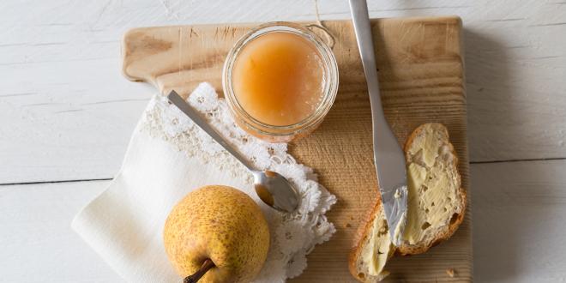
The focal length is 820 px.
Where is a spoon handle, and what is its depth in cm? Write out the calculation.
Location: (206, 127)
Edge pixels: (169, 93), (254, 170)
Apparent size = √((254 - 169)² + (170 - 93)²) = 115 px
Physical size ≈ 8.5 cm
Depth = focal length · physical size / apparent size = 820 · 8.5 / 115 = 60.6 cm
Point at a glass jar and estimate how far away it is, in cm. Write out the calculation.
Location: (316, 111)
Edge pixels: (255, 135), (317, 26)
Apparent size = √((317 - 255)² + (135 - 26)²) = 125 px
Physical size ≈ 8.8 cm
Depth = focal length · physical size / apparent size = 820 · 8.8 / 125 = 57.7 cm
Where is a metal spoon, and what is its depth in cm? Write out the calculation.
Location: (261, 180)
Edge pixels: (169, 94), (294, 209)
Apparent size = √((294 - 169)² + (209 - 94)²) = 170 px
Physical size ≈ 12.6 cm
Depth = focal length · physical size / apparent size = 820 · 12.6 / 170 = 60.8 cm
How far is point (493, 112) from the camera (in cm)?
64.2
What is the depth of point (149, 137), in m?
0.62
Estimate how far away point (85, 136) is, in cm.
64.0
